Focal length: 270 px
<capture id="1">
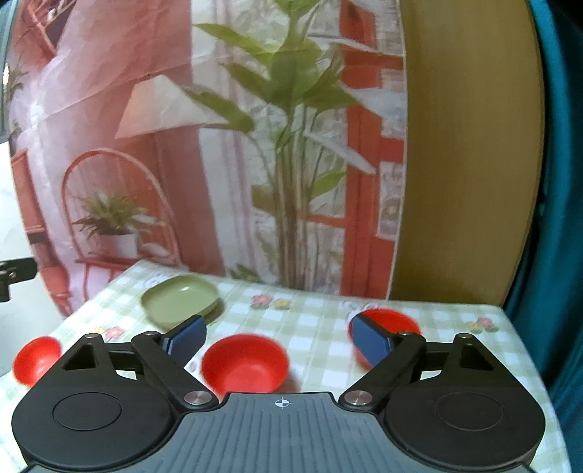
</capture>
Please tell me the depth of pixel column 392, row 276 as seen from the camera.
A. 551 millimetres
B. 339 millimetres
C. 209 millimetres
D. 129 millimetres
A.
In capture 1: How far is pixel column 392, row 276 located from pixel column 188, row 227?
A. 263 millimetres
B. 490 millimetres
B.
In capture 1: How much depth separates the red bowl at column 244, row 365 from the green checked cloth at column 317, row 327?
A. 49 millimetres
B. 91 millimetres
B.
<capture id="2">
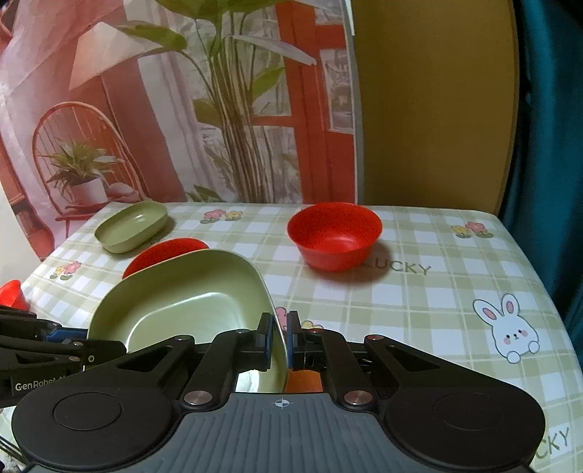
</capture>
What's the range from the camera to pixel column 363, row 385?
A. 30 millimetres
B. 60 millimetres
B.
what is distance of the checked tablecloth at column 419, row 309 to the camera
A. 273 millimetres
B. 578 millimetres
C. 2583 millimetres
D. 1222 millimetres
A.
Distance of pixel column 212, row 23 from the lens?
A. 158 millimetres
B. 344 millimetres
B.
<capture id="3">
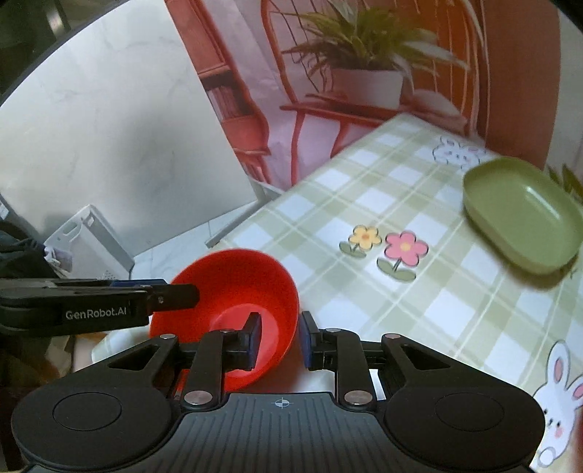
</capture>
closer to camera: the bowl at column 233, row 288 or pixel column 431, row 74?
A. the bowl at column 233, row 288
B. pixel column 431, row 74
A.
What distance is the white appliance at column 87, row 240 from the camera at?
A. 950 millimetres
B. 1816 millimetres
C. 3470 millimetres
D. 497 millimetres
A.
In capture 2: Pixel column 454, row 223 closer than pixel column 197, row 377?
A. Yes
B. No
B.
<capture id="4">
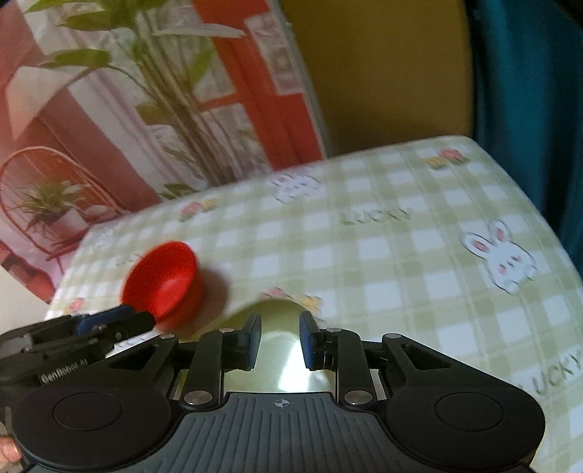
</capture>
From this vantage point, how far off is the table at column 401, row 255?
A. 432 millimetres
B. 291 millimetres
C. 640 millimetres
B.
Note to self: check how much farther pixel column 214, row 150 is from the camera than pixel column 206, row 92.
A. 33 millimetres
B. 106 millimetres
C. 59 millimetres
B.
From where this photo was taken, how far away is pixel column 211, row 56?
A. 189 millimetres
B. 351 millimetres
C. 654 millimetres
B.
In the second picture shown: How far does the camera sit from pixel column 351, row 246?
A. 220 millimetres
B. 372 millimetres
B.
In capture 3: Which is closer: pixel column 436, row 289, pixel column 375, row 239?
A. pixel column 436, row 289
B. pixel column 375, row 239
A.
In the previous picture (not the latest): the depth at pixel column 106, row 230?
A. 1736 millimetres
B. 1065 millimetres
B.
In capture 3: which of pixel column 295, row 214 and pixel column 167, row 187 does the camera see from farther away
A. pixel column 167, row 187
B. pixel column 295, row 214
A.
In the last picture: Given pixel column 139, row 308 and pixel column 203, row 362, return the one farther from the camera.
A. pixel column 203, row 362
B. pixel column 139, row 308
B.
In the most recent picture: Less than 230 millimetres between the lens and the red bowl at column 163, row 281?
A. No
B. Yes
A.
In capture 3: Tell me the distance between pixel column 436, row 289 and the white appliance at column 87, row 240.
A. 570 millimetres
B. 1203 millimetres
B.
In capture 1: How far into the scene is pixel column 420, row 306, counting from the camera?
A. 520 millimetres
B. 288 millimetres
A.
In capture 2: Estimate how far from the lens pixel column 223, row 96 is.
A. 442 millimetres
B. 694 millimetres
A.
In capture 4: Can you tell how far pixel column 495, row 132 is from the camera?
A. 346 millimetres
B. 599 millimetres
A.
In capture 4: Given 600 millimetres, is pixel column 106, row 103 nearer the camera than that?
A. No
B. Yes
B.
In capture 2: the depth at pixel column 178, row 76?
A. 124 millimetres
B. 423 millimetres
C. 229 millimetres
B.
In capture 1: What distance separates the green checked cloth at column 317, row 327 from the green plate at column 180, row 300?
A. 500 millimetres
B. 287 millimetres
B.
